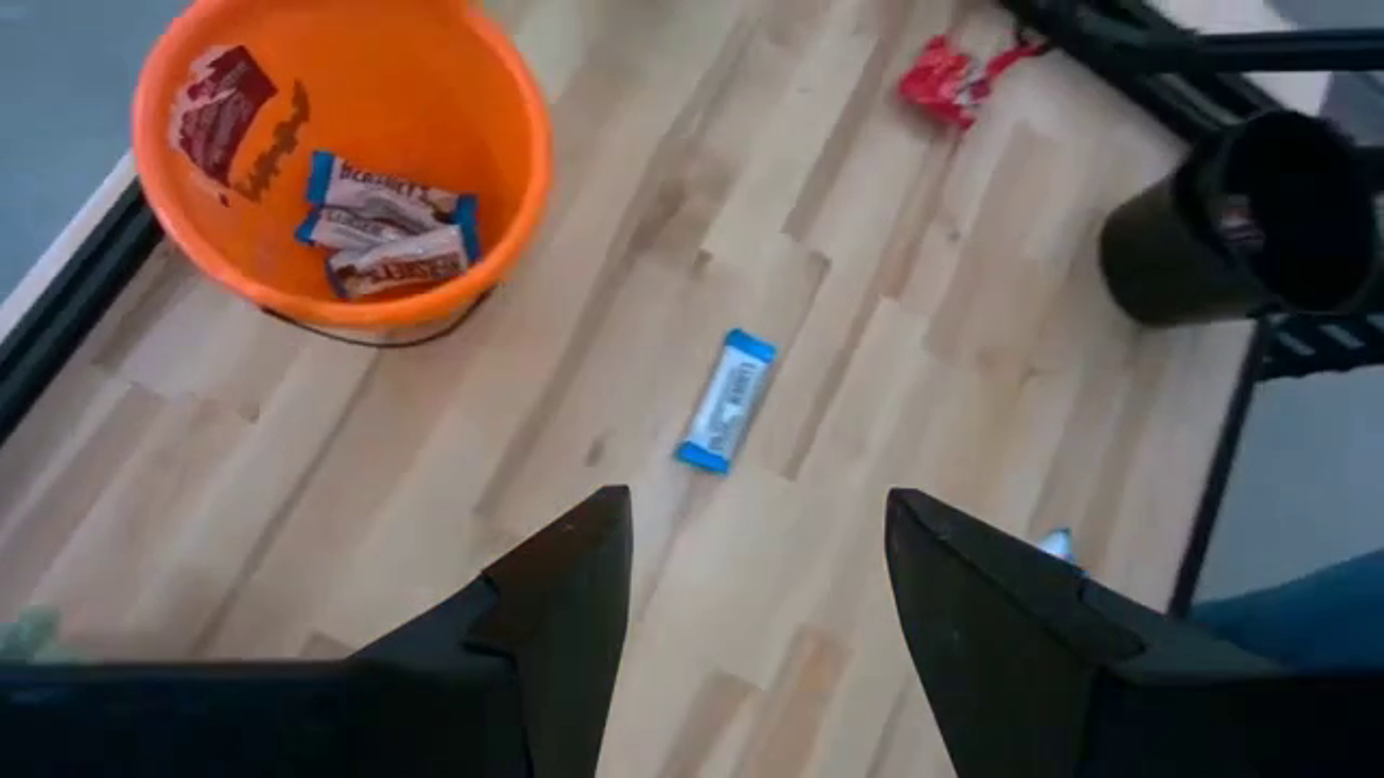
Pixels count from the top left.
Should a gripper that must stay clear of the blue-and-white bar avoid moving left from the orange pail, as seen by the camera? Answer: no
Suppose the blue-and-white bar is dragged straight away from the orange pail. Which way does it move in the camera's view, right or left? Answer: right
